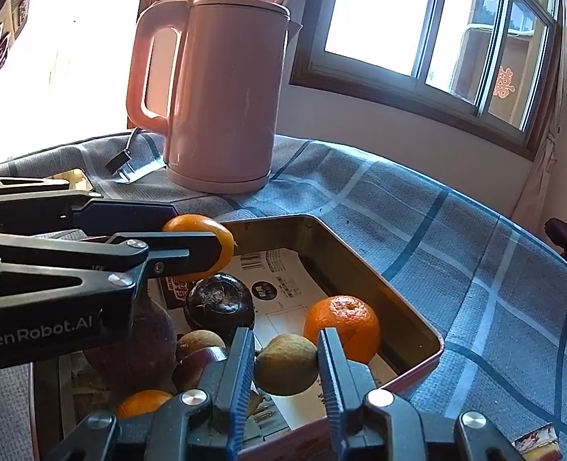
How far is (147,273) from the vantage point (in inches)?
4.21

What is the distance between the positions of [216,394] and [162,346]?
0.068 m

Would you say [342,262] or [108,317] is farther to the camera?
[342,262]

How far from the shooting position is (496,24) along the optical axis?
1176mm

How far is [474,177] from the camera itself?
62.70 inches

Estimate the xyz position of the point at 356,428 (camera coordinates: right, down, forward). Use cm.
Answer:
(1.9, 5.0, 6.7)

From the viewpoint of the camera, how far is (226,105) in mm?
329

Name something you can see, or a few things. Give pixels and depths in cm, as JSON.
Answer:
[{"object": "yellowish-green fruit", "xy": [287, 364], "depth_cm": 11.2}, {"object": "dark round fruit", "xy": [221, 302], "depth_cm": 17.4}]

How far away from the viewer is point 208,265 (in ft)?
0.464

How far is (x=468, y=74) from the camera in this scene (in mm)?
1354

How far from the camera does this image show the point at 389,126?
1.258m

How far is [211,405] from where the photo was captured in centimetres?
7.3

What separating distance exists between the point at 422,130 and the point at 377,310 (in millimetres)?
1372

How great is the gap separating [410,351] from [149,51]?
1.273 ft

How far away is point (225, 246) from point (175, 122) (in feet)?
0.834

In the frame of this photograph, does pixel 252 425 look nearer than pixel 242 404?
No

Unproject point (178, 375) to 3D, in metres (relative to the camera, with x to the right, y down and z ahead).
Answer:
(-0.049, 0.067, 0.130)

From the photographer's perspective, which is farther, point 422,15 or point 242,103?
point 422,15
